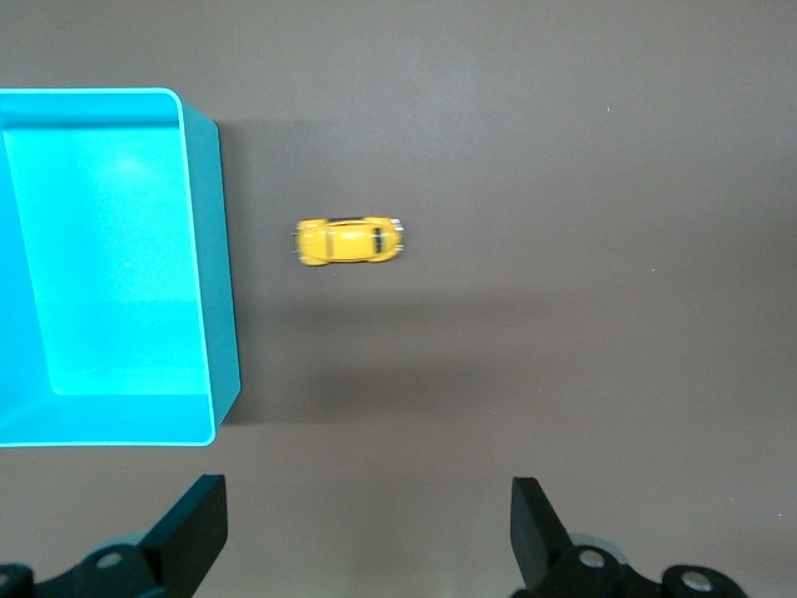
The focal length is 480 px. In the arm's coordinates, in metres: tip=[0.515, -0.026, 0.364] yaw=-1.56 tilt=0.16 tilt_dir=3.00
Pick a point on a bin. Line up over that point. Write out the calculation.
Bin: pixel (211, 248)
Going straight down, the gripper lands at: (400, 277)
Offset right in the image: about -0.180 m
Offset up in the image: about 0.043 m
Image right, in the arm's axes = (cos(yaw), sin(yaw)) = (cos(-1.56), sin(-1.56)) = (0.011, -1.000)
Image up, in the arm's axes = (-sin(yaw), cos(yaw)) = (1.000, 0.011)
Move = offset right * image right + offset up * image up = -0.180 * (0.011, -1.000) + 0.043 * (1.000, 0.011) = (0.041, 0.180) m
New position = tip + move = (0.515, -0.026) + (0.041, 0.180) = (0.556, 0.154) m
Distance to move = sqrt(0.041^2 + 0.180^2) = 0.185 m
Lined up already (within 0.02 m)? 0.185 >= 0.02, so no
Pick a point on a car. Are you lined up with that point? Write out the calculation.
Car: pixel (348, 241)
Going straight down, the gripper lands at: (400, 277)
Offset right in the image: about -0.051 m
Offset up in the image: about 0.045 m
Image right, in the arm's axes = (cos(yaw), sin(yaw)) = (cos(-1.56), sin(-1.56)) = (0.011, -1.000)
Image up, in the arm's axes = (-sin(yaw), cos(yaw)) = (1.000, 0.011)
Move = offset right * image right + offset up * image up = -0.051 * (0.011, -1.000) + 0.045 * (1.000, 0.011) = (0.044, 0.051) m
New position = tip + move = (0.515, -0.026) + (0.044, 0.051) = (0.559, 0.025) m
Distance to move = sqrt(0.044^2 + 0.051^2) = 0.067 m
Lined up (within 0.02 m)? 0.067 >= 0.02, so no
